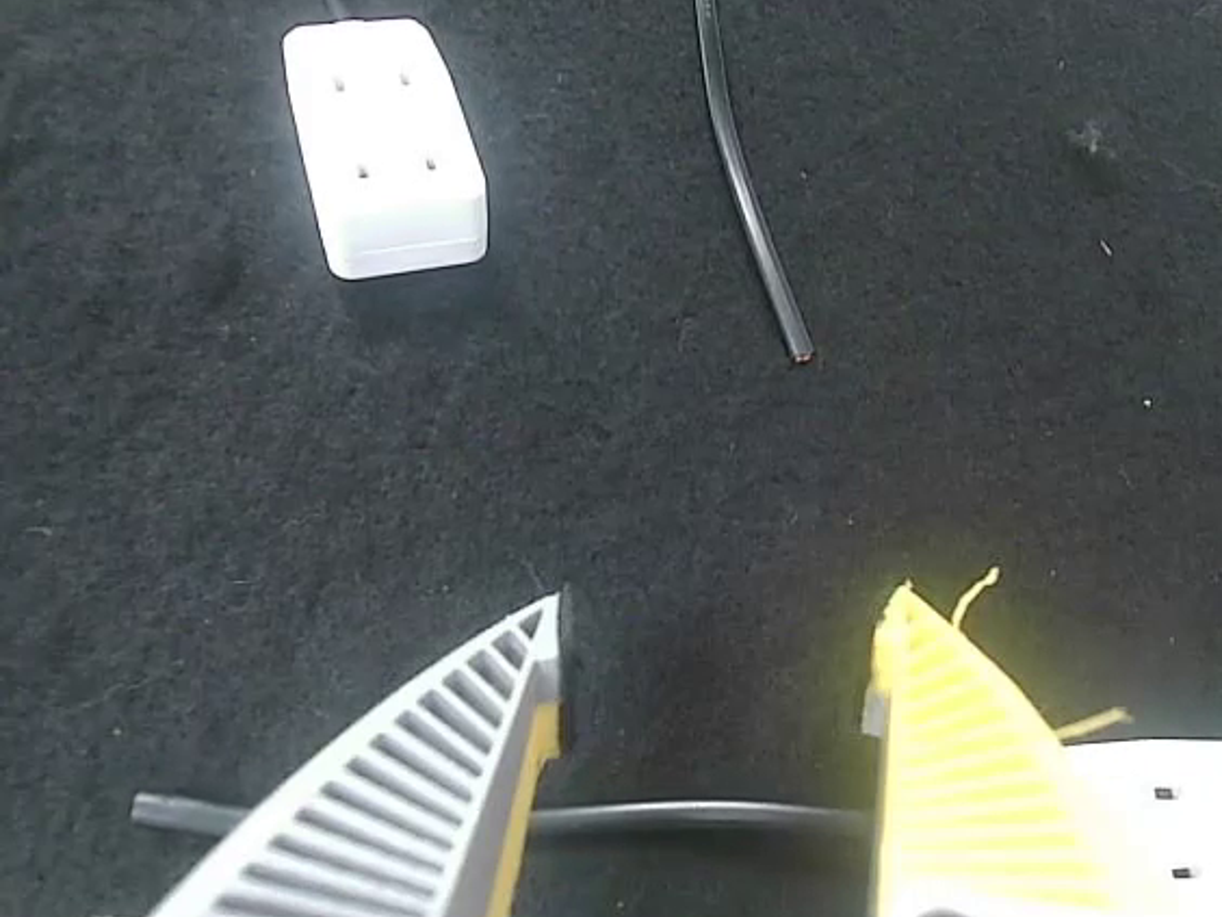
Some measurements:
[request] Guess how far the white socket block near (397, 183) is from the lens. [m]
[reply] 0.176 m.
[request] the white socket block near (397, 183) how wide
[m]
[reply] 0.029 m.
